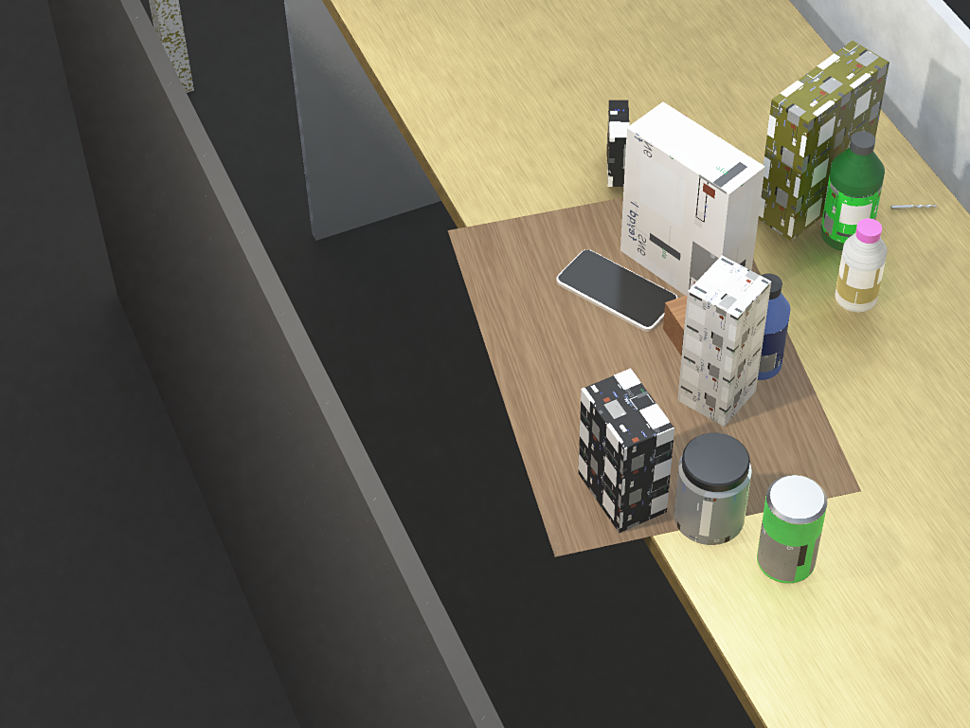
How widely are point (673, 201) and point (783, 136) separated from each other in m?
0.171

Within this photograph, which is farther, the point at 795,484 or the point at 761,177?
the point at 761,177

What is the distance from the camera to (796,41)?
277.9 centimetres

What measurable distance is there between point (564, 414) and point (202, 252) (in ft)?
1.564

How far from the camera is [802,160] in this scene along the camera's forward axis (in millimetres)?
2414

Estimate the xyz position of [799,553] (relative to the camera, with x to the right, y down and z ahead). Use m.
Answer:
(0.343, 0.207, 2.132)

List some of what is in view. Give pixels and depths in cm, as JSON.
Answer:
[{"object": "jar", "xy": [712, 488], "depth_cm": 213.4}, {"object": "box", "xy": [723, 339], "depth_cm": 222.0}]

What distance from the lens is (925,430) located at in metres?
2.319

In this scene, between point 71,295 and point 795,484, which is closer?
point 795,484

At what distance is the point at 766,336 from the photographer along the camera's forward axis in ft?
7.586

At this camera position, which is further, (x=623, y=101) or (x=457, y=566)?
(x=457, y=566)

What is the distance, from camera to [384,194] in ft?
11.400

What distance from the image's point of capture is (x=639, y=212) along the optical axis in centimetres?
243.5

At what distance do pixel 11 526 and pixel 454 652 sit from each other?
1647 mm

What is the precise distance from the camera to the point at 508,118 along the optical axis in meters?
2.683

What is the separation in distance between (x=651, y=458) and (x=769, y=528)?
0.150 meters

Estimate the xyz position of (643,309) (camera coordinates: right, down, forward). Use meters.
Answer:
(0.199, -0.068, 2.440)

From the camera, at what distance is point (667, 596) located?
298.6 cm
